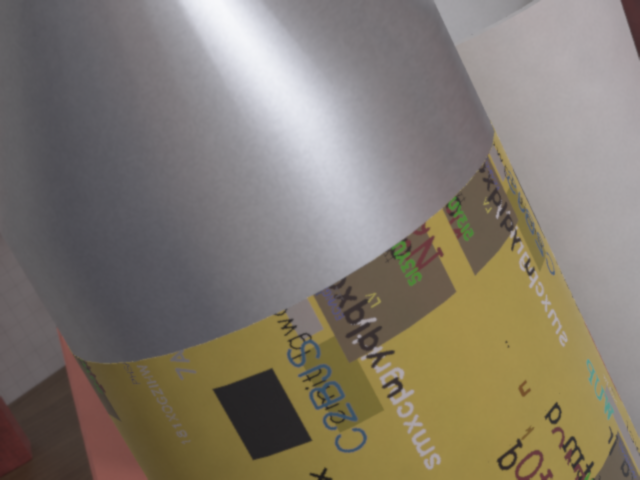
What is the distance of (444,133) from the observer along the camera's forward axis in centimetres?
18.5

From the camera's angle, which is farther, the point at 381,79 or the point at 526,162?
the point at 526,162

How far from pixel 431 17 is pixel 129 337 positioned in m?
0.058

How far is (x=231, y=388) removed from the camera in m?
0.181

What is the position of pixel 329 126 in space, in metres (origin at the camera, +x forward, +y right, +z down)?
(0.174, 0.001, -0.014)

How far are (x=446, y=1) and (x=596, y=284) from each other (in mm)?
81

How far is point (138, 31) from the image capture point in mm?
175

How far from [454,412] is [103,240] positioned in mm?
50

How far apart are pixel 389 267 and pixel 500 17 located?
0.169 m

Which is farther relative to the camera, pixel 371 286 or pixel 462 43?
pixel 462 43

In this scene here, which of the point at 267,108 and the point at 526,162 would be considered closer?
the point at 267,108

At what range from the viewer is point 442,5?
335 mm

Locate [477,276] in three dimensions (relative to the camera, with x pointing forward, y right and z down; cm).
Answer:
(18.6, 2.1, 0.5)

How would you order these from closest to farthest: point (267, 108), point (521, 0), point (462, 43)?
point (267, 108)
point (462, 43)
point (521, 0)

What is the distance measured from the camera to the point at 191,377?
18.3 centimetres

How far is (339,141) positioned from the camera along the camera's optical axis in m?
0.174

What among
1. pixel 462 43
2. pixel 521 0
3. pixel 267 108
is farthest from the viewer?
pixel 521 0

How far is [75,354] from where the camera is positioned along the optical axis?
0.654 feet

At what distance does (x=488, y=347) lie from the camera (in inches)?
7.36

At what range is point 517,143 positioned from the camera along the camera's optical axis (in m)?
0.284

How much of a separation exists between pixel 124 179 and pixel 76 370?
42.7cm

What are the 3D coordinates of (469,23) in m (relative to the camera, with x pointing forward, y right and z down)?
(0.336, 0.035, -0.051)
